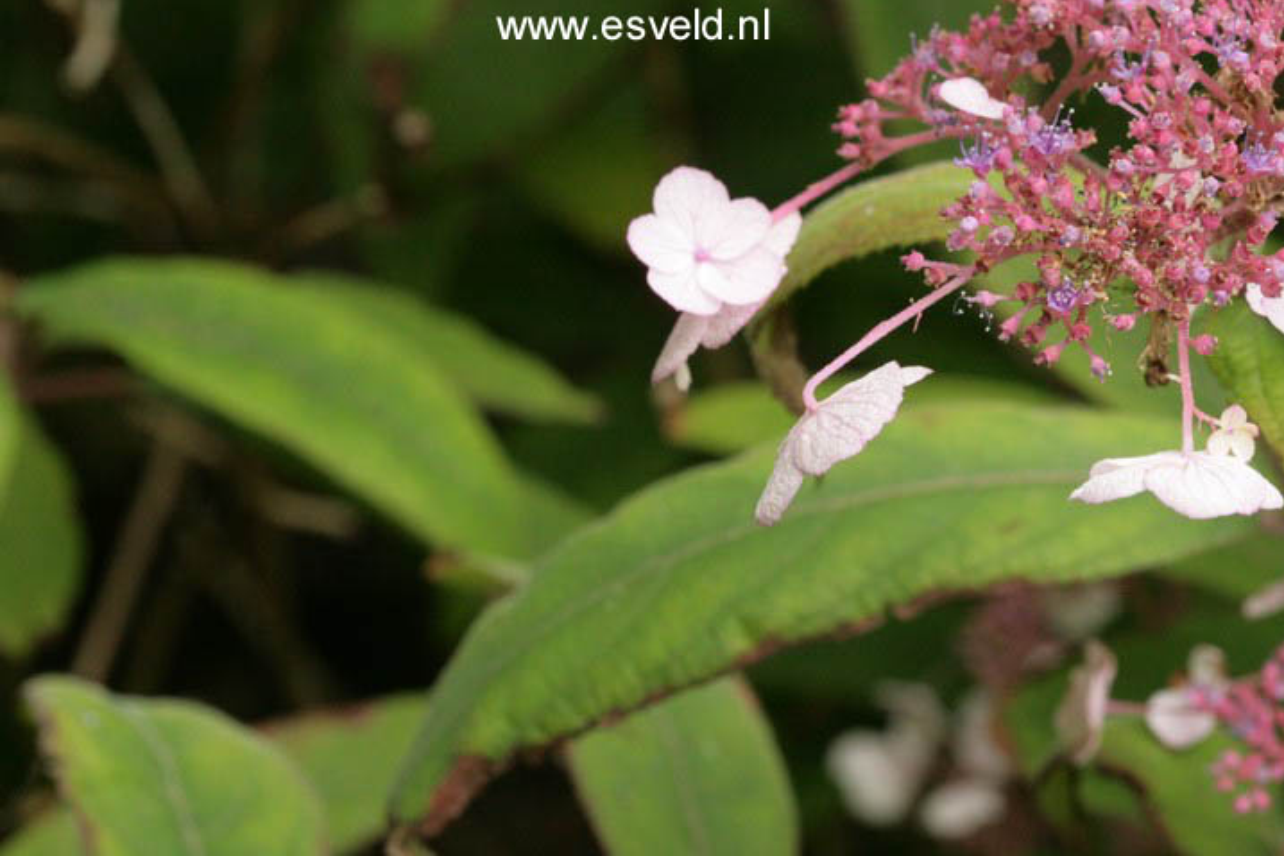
Prompt: Which is nearest the camera out of the flower stem at pixel [878, 335] and the green leaf at pixel [781, 575]?
(1) the green leaf
(2) the flower stem
Response: 2

Prompt: Not the length, the width: how wide is the flower stem at pixel [878, 335]?
Response: 2 mm

